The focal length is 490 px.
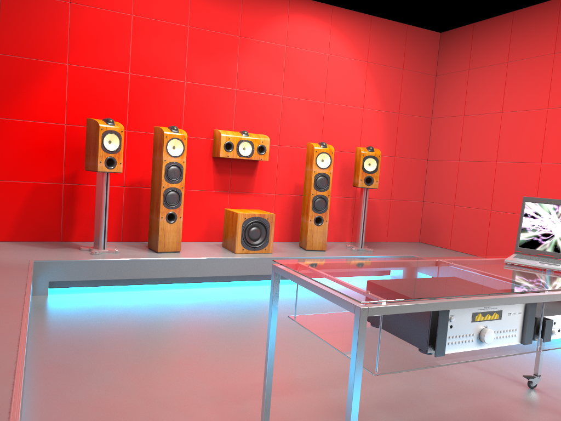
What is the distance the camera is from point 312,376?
2423 millimetres

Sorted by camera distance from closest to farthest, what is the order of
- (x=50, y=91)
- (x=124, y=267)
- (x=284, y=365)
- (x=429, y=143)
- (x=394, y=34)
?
(x=284, y=365)
(x=124, y=267)
(x=50, y=91)
(x=394, y=34)
(x=429, y=143)

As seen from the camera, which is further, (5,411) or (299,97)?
(299,97)

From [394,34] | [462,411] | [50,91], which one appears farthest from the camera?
[394,34]

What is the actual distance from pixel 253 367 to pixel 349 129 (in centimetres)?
342

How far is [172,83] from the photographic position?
4.44 meters

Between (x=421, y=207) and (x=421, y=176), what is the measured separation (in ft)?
1.25

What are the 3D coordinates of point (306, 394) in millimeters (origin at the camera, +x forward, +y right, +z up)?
(2223, 119, -844)

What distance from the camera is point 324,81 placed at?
513cm

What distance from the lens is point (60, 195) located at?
13.6 feet

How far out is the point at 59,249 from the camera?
3.87m

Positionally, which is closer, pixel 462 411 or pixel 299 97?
pixel 462 411

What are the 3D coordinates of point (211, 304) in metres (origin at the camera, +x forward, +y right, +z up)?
(3.53, -0.50, -0.68)

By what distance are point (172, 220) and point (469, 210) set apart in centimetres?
319

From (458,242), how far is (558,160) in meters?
1.39

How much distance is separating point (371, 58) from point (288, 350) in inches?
146

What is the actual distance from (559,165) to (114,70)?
159 inches

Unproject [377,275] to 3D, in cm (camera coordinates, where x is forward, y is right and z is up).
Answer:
(162, 32, -22)

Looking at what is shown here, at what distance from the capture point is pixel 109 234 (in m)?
4.35

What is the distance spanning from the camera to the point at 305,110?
5067 millimetres

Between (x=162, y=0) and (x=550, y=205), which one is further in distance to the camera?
(x=162, y=0)

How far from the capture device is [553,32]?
14.6 ft

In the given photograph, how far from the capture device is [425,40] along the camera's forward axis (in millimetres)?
5648
